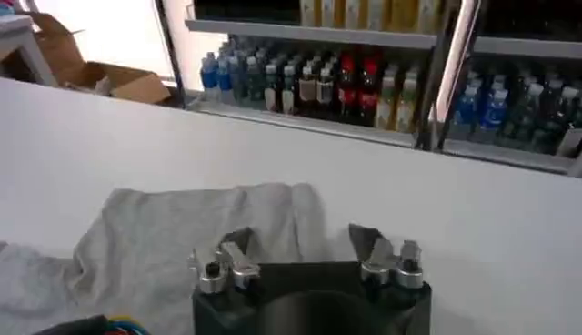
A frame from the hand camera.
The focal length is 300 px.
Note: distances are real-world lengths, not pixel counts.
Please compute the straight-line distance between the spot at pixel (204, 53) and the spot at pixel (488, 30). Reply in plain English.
I get 160.5 centimeters.
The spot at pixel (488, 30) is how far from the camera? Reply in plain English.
It's about 82.1 centimeters away.
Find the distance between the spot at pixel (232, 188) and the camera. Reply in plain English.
Depth: 27.2 centimeters.
